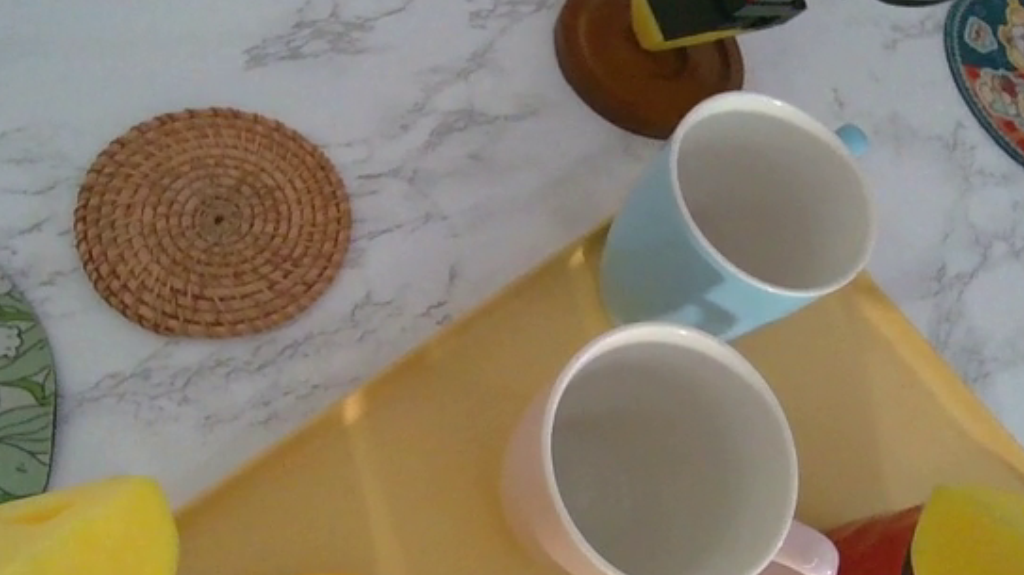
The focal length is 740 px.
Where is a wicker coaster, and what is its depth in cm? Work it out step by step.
Position in the image: (210, 213)
Endpoints: (76, 223), (349, 223)
Size in pixels = 349 - 76 = 273 px
Actual size ≈ 10.6 cm
Distance from the camera = focal length · actual size / size in pixels = 740 · 10.6 / 273 = 28.7 cm
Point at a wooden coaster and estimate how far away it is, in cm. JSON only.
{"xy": [638, 87], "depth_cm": 38.6}
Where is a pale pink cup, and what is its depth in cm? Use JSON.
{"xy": [649, 474], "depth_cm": 29.5}
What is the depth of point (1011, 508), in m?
0.082
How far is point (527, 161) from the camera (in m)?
0.366
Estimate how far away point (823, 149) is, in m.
0.283
